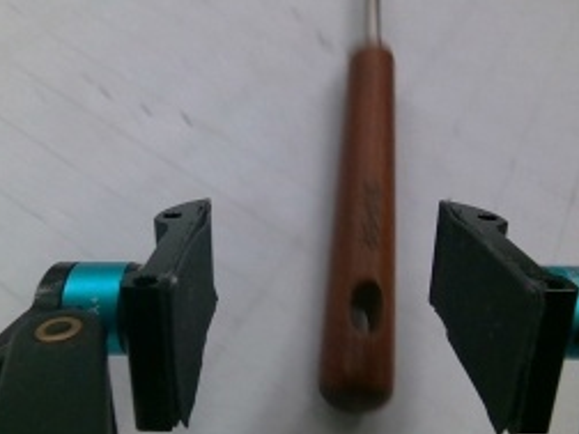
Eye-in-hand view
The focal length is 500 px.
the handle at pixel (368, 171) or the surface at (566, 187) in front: The handle at pixel (368, 171).
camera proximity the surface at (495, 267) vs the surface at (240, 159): The surface at (495, 267).
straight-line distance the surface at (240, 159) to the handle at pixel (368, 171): 4 cm.
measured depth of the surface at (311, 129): 18 cm.
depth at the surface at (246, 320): 13 cm.
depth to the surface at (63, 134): 16 cm.
